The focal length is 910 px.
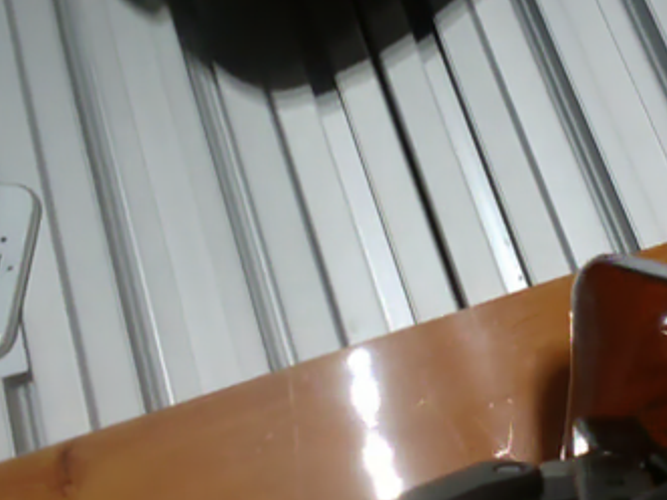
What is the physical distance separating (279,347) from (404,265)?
5.6 cm

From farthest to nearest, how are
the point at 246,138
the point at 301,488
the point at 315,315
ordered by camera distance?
1. the point at 246,138
2. the point at 315,315
3. the point at 301,488

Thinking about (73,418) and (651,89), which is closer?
(73,418)

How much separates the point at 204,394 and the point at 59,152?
115 millimetres

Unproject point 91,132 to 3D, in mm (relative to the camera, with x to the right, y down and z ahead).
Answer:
(-94, -47, 376)

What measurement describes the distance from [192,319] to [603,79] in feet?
0.624

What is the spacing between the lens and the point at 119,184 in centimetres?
36.7

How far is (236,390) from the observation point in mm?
335

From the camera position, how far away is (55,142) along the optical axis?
0.375m

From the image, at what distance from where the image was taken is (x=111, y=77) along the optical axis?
1.258 ft

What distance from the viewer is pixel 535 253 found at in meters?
0.345

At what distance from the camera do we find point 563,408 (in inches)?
12.68

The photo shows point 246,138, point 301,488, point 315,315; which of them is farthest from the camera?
point 246,138

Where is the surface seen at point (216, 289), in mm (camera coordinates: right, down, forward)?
(-43, 15, 351)

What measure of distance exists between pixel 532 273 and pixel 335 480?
10.5 centimetres

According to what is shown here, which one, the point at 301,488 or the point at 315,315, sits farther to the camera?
the point at 315,315

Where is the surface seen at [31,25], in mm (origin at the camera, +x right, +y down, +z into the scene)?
(-122, -92, 394)

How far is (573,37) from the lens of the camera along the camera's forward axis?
0.374 metres

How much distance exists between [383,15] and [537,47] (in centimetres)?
6.6

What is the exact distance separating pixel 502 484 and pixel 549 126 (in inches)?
9.90

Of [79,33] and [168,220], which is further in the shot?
[79,33]

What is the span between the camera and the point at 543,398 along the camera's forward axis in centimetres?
32.4

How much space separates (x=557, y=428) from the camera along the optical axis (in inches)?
12.60
